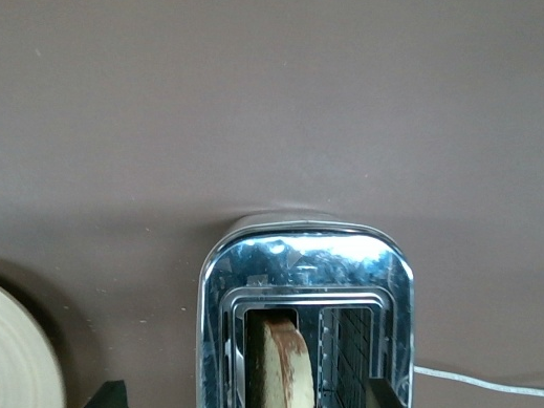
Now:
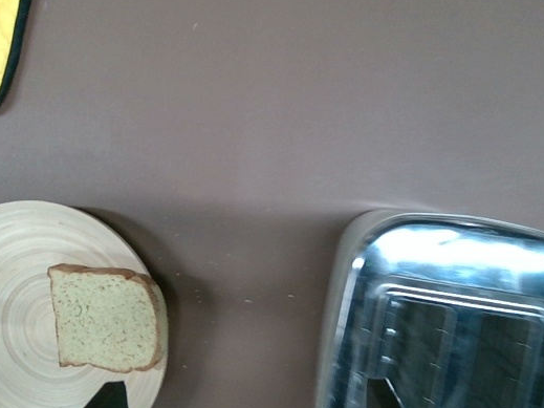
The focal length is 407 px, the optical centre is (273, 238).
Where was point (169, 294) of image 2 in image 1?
[60, 328]
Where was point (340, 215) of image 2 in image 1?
[216, 224]
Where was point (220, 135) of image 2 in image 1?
[85, 161]
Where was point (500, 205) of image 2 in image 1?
[362, 193]
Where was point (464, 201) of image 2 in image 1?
[330, 195]
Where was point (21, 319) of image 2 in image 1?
out of view
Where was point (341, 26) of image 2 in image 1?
[189, 41]
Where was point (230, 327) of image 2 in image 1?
[128, 350]
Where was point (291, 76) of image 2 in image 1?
[148, 94]
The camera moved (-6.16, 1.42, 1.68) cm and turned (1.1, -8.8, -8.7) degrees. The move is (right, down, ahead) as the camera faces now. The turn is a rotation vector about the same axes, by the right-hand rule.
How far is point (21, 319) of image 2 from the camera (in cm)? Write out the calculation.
Same point in image 1: out of view, so can't triangulate
Depth ~ 47.7 cm
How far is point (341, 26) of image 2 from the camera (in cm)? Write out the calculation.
Same point in image 1: (189, 41)
Lens distortion: small
Corrected for the turn = (189, 41) rotated by (-1.1, 8.8, 8.7) degrees = (282, 48)
Parallax in x = 282 - 341 = -59 px
Pixels from centre = 282 - 273 = 9 px
Depth = (focal length * move right - pixels from centre * move ahead) / parallax = (407 * (-6.16) - 9 * 1.68) / (-59) = (-2507.12 - 15.12) / (-59) = -2522.24 / (-59) = 42.7 cm
